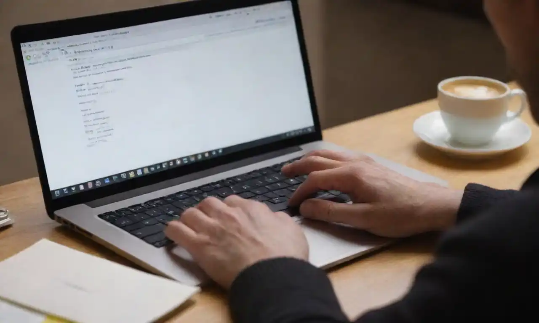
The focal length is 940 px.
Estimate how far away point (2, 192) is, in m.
1.07
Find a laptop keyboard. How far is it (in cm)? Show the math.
Pixel: (221, 189)
Edges: (103, 219), (346, 196)
Span in the image = sqrt((346 - 103)^2 + (219 - 196)^2) = 244 px
Real span: about 26.4 cm
Distance from the camera = focal length * real span / span in the image = 940 * 26.4 / 244 = 101.7 cm
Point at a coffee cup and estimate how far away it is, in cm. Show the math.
Pixel: (476, 107)
Edges: (440, 109), (526, 104)
Span in the image = sqrt((526 - 440)^2 + (109 - 104)^2) = 86 px
Real span: about 10.7 cm
Distance from the camera = focal length * real span / span in the image = 940 * 10.7 / 86 = 117.0 cm
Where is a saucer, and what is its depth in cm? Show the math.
Pixel: (450, 146)
Edges: (415, 133), (527, 141)
Span in the image = sqrt((527 - 415)^2 + (141 - 133)^2) = 112 px
Real span: about 14.3 cm
Distance from the camera = focal length * real span / span in the image = 940 * 14.3 / 112 = 120.0 cm
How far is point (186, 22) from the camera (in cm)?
107.7
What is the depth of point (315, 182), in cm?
98.2
